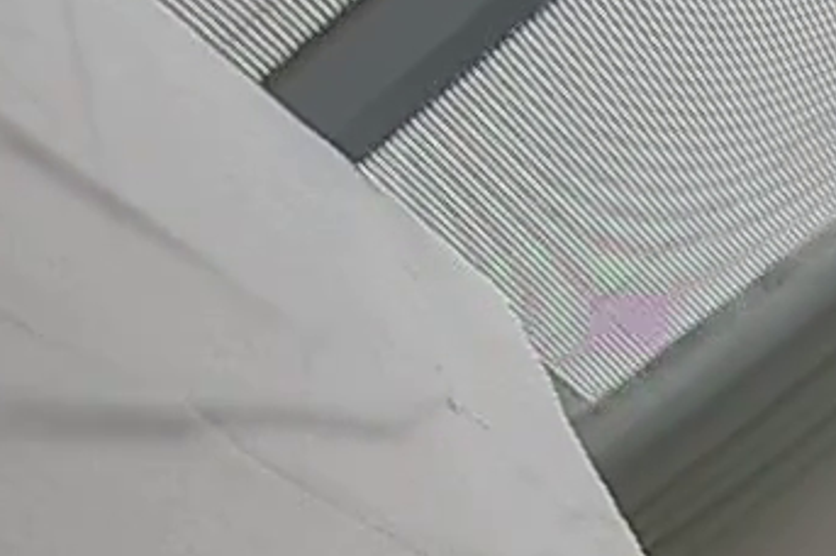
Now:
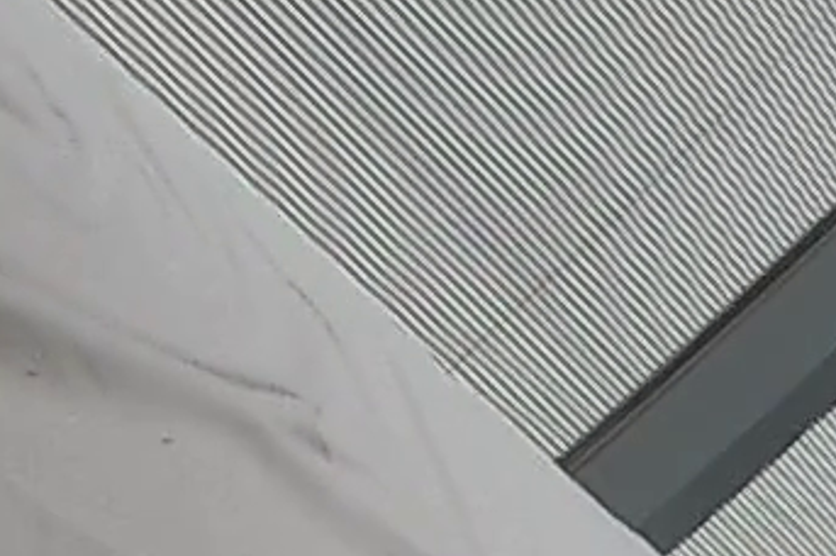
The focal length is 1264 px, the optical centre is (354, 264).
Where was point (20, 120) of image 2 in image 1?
out of view
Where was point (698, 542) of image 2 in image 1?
[392, 152]
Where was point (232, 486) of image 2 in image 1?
out of view
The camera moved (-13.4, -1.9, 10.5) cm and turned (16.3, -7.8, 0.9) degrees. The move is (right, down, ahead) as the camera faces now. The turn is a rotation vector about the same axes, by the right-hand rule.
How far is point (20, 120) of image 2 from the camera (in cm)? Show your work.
In image 1: out of view, so can't triangulate
Depth ≈ 62.5 cm
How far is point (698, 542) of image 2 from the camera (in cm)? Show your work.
In image 1: (392, 152)
Lens distortion: too large to triangulate
Depth ≈ 138.9 cm
